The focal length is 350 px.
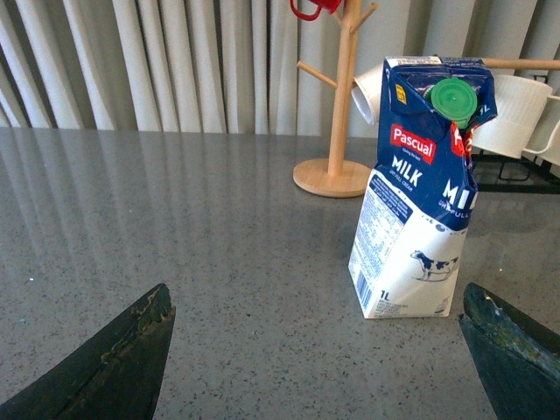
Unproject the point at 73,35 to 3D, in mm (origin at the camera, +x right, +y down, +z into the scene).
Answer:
(-389, -338, 649)

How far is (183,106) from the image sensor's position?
716mm

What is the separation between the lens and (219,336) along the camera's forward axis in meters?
0.275

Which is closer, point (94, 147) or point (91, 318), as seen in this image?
point (91, 318)

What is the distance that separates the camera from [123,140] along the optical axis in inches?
27.11

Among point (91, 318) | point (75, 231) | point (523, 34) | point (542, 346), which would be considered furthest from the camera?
point (523, 34)

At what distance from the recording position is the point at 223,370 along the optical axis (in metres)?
0.247

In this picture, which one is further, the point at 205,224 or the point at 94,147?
the point at 94,147

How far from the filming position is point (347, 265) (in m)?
0.361

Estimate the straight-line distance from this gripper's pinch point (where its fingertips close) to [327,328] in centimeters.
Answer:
20.0

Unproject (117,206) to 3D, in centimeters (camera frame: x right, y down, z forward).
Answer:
(-21.2, -1.1, 45.4)

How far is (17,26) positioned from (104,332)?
0.821m

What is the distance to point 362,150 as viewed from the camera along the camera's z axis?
68.6cm

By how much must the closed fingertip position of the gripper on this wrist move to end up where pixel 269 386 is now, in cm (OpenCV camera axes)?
(-1.6, 9.6, 13.7)

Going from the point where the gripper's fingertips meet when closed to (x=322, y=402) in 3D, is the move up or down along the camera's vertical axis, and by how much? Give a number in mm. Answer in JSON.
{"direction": "down", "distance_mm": 102}

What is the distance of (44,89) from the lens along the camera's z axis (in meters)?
0.719

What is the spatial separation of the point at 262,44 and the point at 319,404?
619mm

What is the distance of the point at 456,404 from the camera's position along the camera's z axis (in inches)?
9.05

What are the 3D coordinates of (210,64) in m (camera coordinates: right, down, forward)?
(-0.134, -0.291, 0.669)

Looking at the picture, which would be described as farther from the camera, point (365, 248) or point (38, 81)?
point (38, 81)

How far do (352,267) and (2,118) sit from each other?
80.9cm

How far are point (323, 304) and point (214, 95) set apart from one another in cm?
53.4

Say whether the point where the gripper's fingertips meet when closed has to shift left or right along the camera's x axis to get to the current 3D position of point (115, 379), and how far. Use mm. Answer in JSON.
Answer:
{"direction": "left", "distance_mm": 42}

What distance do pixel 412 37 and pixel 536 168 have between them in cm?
32.4

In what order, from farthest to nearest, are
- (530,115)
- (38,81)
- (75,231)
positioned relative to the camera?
1. (38,81)
2. (530,115)
3. (75,231)

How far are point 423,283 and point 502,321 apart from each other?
190 mm

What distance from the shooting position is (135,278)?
1.091ft
